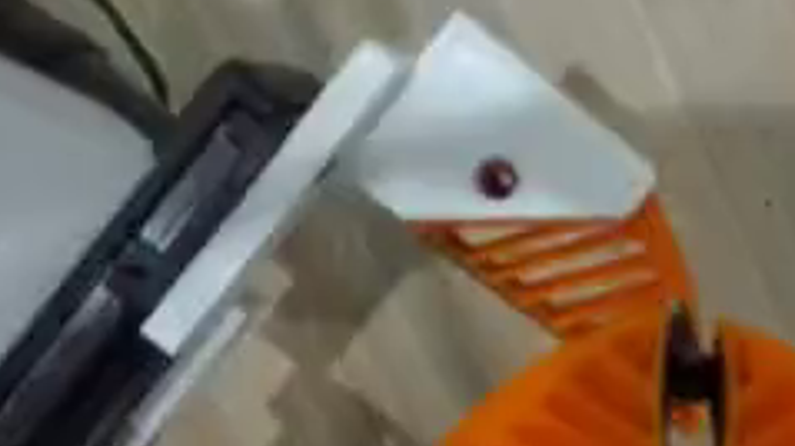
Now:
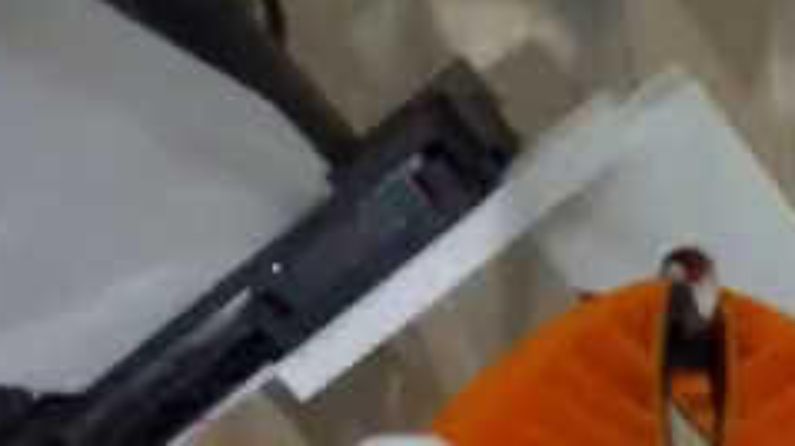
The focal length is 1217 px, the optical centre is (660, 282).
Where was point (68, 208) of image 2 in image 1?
out of view
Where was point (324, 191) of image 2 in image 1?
[151, 163]
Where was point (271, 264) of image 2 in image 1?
[124, 234]
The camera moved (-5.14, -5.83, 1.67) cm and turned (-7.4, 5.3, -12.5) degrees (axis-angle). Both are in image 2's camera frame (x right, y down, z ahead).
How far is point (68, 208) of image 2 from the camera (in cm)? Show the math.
Same point in image 1: out of view, so can't triangulate
Depth by eye ≈ 15.6 cm
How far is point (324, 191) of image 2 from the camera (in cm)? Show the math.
Same point in image 1: (151, 163)
Lens distortion: small
Corrected for the turn = (151, 163) rotated by (7.4, -5.3, 12.5) degrees = (56, -136)
Shift in y = -136 - 191 = -327 px
Pixels from centre = -136 - 282 = -418 px
Depth = (focal length × move down - pixels from centre × move ahead) / shift = (1217 × (-5.83) - (-418) × 1.67) / (-327) = (-7095.11 - (-698.06)) / (-327) = -6397.05 / (-327) = 19.6 cm
